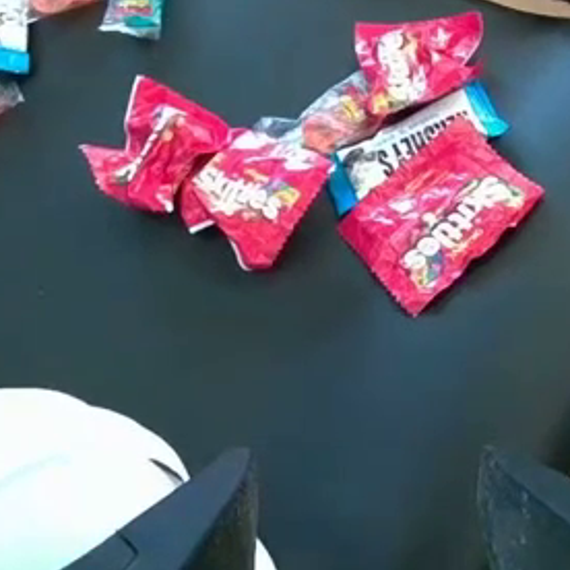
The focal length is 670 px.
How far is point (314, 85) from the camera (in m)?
0.372
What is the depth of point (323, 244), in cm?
34.3
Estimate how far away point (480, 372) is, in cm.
30.2
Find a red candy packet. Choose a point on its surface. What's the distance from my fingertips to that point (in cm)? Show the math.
Where the fingertips would meet: pixel (379, 472), depth ≈ 10.9 cm
Red candy packet: pixel (436, 215), depth ≈ 31.8 cm
Forward = object depth - fingertip depth = 31.8 - 10.9 = 20.9 cm
Right of the fingertips ≈ 4.8 cm
Down from the fingertips ≈ -8.7 cm
Straight-line distance = √(forward² + right² + down²) = √(20.9² + 4.8² + (-8.7)²) = 23.1 cm
